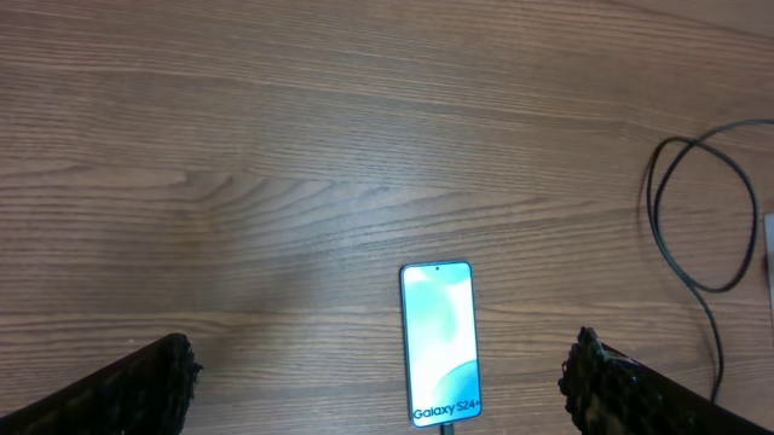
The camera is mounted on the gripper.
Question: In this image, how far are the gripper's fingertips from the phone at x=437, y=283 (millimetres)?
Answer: Around 306 millimetres

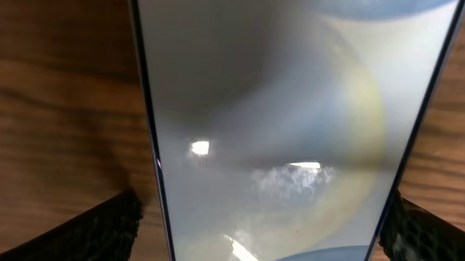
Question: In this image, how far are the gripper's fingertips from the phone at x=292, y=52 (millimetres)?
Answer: Around 56 millimetres

